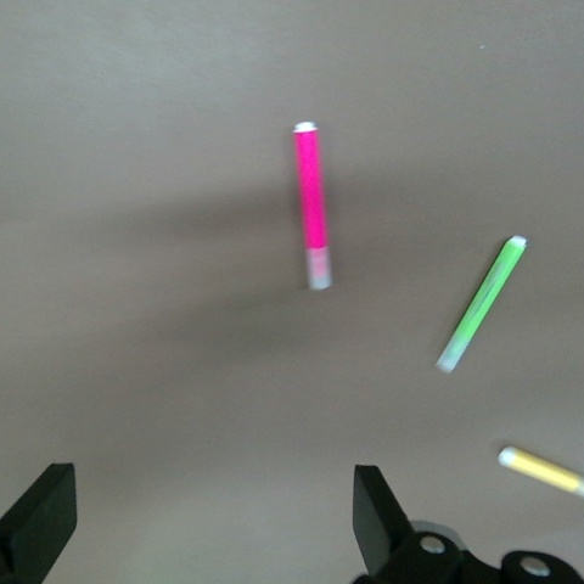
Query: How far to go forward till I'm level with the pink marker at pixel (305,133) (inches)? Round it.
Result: 8 inches
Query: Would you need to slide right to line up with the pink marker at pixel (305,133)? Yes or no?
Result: yes
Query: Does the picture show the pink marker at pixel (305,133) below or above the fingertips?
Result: above
